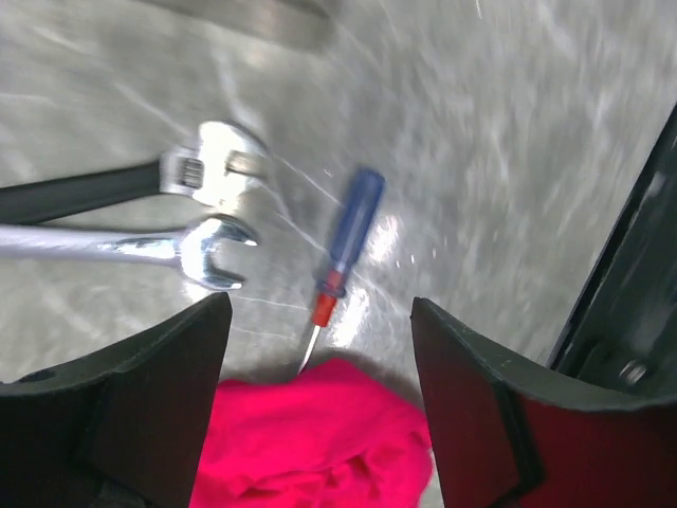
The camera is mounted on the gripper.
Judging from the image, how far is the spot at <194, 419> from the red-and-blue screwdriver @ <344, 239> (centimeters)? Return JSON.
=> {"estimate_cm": 16.4}
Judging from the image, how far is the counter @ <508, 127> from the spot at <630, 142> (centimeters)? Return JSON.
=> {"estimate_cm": 9.0}
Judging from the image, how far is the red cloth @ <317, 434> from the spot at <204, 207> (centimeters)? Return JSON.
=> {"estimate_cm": 16.0}
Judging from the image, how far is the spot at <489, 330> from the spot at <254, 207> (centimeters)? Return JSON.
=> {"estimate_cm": 18.8}
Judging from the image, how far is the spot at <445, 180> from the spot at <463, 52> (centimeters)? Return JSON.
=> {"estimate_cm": 7.9}
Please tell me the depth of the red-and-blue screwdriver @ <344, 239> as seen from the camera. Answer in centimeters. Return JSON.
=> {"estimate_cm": 26.1}
